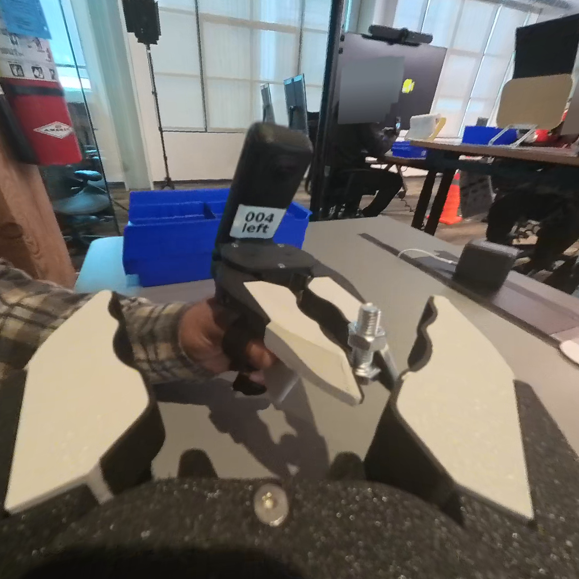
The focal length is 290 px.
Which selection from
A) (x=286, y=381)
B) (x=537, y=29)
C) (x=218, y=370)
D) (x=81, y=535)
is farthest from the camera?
(x=537, y=29)

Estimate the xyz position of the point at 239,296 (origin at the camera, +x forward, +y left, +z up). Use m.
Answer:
(0.163, 0.029, -0.005)

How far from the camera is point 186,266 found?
17.58 inches

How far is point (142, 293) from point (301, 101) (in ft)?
5.972

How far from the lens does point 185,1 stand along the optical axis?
3.916 m

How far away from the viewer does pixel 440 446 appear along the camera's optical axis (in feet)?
0.206

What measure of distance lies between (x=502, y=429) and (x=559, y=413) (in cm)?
32.0

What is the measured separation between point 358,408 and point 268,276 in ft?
0.547

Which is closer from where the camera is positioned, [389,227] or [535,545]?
[535,545]

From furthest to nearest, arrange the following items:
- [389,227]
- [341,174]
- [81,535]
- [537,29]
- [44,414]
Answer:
[341,174]
[537,29]
[389,227]
[44,414]
[81,535]

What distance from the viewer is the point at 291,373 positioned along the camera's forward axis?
158mm

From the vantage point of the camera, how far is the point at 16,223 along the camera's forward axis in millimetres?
541

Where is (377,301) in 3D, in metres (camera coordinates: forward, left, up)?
(0.455, -0.133, -0.019)

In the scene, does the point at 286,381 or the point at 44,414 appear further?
the point at 286,381

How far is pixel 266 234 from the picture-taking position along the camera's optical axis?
0.240 meters

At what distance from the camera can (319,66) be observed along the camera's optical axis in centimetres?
490.3

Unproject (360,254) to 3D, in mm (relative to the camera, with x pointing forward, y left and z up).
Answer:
(617, -146, 71)

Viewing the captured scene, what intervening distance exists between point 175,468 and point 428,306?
0.217 m

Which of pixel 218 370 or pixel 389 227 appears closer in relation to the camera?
pixel 218 370

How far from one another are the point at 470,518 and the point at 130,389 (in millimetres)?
76

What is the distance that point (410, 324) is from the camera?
406mm

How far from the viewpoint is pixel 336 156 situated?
2.393 m

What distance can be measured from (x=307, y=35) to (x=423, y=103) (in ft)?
6.694
